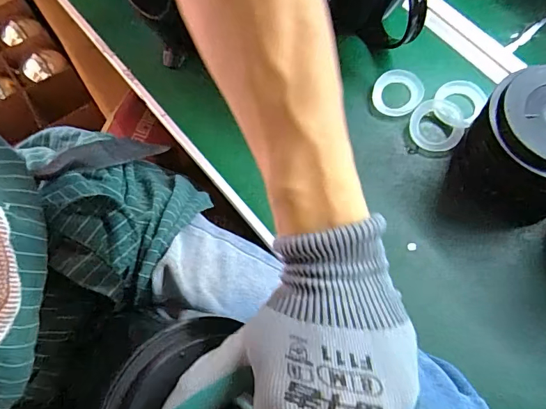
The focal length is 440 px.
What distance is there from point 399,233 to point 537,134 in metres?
0.159

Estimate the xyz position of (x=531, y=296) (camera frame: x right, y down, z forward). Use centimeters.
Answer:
(26.5, 9.5, 44.6)

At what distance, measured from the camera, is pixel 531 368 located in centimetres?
41.5

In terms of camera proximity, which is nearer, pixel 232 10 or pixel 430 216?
pixel 232 10

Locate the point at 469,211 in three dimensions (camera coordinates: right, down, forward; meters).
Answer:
(0.215, 0.008, 0.475)

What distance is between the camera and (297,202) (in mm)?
229

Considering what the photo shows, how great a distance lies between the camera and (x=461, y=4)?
60.9 cm

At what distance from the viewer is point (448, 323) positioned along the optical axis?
436 mm

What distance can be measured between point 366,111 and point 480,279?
0.734ft

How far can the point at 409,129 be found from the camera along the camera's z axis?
0.504 metres

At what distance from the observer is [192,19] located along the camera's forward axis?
23.9cm

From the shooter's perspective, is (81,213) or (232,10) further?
(81,213)

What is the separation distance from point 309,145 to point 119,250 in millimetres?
228

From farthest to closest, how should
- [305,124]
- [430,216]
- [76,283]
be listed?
[430,216], [76,283], [305,124]

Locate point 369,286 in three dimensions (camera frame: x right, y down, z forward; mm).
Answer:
(51, 44, 230)

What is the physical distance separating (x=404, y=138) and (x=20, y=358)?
1.388ft

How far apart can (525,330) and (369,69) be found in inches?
13.36

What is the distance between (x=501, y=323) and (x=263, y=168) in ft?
1.116

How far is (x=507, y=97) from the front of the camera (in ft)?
1.300

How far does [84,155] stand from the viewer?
1.295ft

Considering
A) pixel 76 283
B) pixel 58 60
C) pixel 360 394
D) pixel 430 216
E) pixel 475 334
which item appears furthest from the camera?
pixel 58 60

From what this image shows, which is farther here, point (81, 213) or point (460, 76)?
point (460, 76)

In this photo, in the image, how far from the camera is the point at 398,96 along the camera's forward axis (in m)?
0.519
